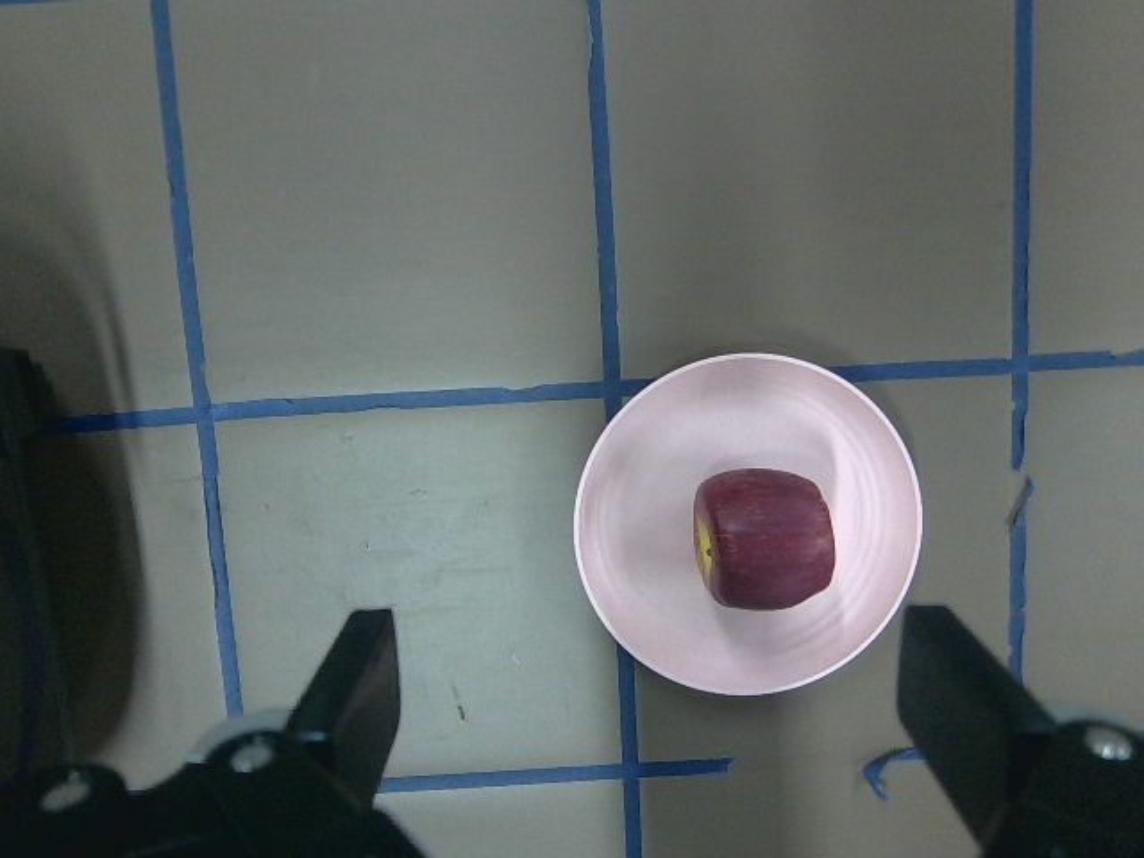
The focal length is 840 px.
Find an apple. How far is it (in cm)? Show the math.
Pixel: (764, 535)
Edge pixels: (764, 469), (764, 608)
Size in the image = 608 - 469 = 139 px
Actual size ≈ 7.2 cm
Depth = focal length * actual size / size in the image = 840 * 7.2 / 139 = 43.5 cm
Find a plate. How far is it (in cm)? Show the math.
Pixel: (728, 412)
Edge pixels: (574, 524), (921, 524)
Size in the image = 921 - 574 = 347 px
Actual size ≈ 19.6 cm
Depth = focal length * actual size / size in the image = 840 * 19.6 / 347 = 47.4 cm
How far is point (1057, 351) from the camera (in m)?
0.488
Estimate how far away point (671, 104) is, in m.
0.468
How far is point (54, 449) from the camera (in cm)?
48.3
